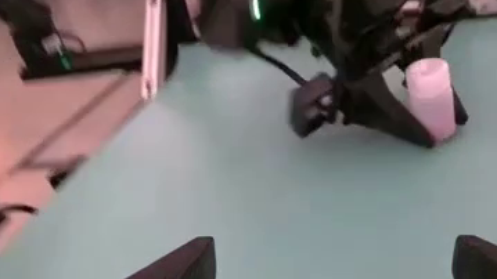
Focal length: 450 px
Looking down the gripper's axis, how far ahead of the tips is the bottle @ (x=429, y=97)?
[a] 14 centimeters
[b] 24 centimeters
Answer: b
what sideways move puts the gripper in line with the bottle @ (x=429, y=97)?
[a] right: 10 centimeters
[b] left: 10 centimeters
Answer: a
